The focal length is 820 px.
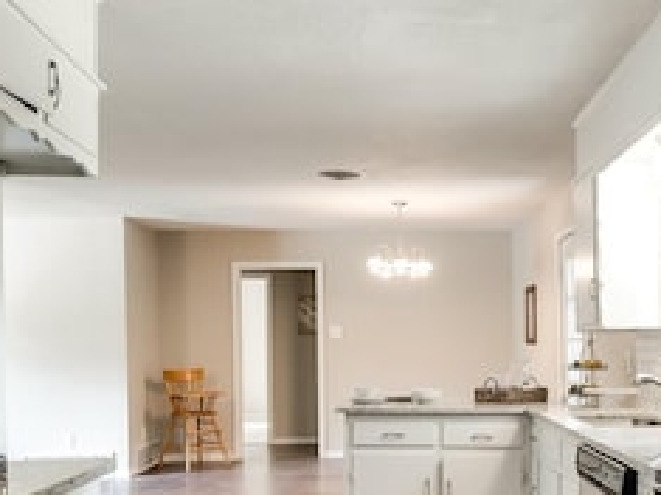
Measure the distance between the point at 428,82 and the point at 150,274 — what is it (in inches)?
206

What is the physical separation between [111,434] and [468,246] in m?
4.17

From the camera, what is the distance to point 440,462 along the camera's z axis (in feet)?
12.3

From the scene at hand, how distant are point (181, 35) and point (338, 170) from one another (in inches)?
102

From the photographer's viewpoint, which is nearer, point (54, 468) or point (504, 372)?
point (54, 468)

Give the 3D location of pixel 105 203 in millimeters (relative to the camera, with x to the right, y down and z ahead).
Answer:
(-1904, -329, 7101)

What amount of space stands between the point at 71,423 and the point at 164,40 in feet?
16.4

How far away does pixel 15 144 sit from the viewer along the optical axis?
2363mm

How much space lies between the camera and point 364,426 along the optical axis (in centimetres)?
382

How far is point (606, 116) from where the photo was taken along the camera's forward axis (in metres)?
3.73

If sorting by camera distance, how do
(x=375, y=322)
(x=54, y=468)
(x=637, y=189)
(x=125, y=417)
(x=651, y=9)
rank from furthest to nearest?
(x=375, y=322) > (x=125, y=417) > (x=637, y=189) > (x=651, y=9) > (x=54, y=468)

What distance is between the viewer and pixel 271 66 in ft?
11.9

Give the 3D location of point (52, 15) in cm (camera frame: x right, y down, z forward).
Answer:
(-78, -64, 245)

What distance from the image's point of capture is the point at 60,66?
2.46 m

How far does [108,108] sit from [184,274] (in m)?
4.69

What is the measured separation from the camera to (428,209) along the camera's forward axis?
7415 mm

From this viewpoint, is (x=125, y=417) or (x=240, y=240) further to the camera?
(x=240, y=240)

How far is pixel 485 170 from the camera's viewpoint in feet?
18.9

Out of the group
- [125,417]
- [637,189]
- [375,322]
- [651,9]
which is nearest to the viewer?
[651,9]

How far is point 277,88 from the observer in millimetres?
3950

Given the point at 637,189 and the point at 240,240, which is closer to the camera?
the point at 637,189

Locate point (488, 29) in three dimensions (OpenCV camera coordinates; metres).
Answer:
(0.59, -0.78, 3.17)

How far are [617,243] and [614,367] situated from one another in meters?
1.18
